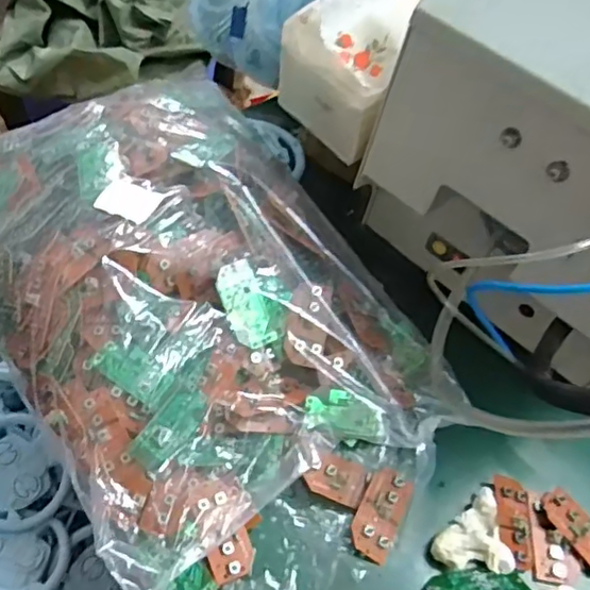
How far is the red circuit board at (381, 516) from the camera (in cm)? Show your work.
Edge pixels: (397, 471), (363, 557)
True size ≈ 6.0 cm
Size in pixels = √((397 − 363)² + (557 − 471)²) = 92 px
Focal length ≈ 630 px
Distance from the camera = focal length × true size ÷ size in pixels = 630 × 6.0 ÷ 92 = 41.1 cm
